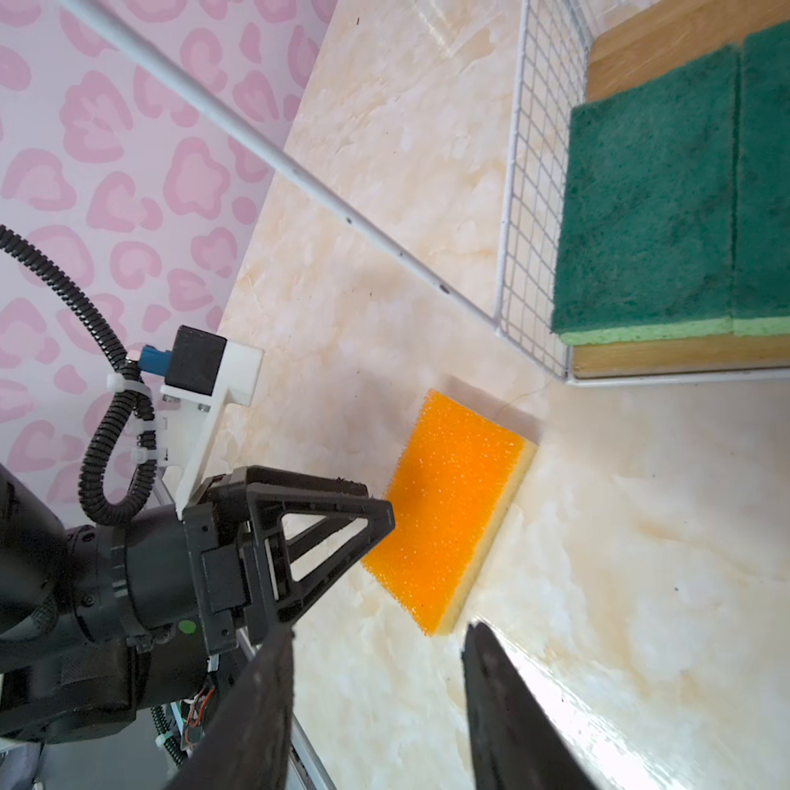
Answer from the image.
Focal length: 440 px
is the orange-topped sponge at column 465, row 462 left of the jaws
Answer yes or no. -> No.
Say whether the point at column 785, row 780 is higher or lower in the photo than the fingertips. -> Lower.
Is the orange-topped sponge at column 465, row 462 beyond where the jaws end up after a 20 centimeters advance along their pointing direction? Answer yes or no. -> No.
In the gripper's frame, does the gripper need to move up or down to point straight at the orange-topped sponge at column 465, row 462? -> Down.
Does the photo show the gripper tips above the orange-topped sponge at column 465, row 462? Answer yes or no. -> No.
